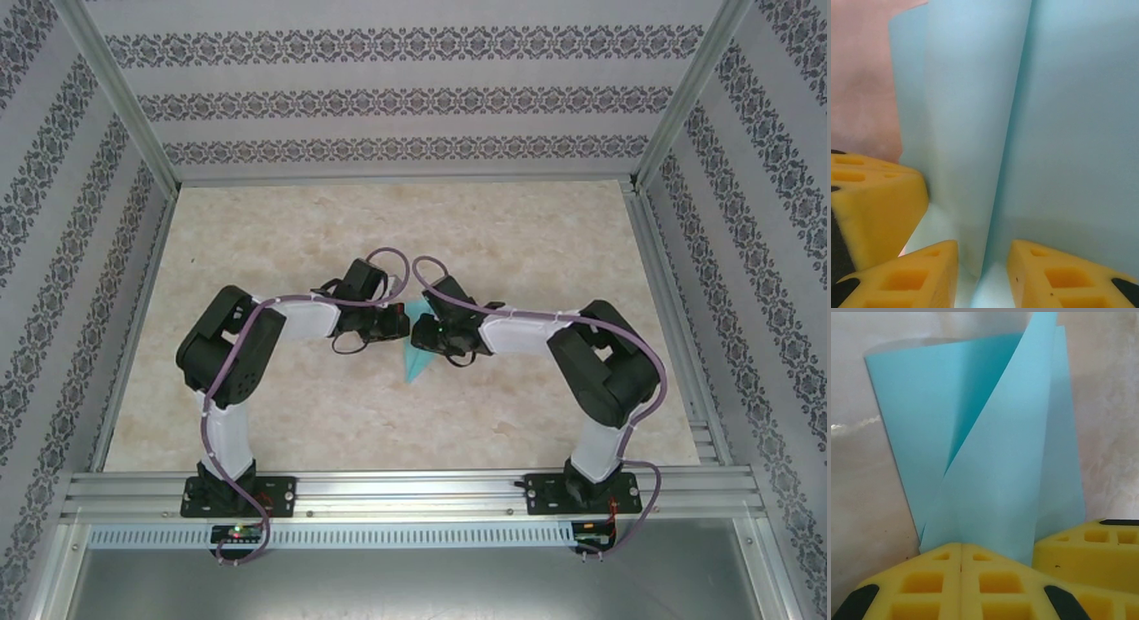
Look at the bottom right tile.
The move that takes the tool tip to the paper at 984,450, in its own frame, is 7 mm right, 38 mm up and 7 mm forward.
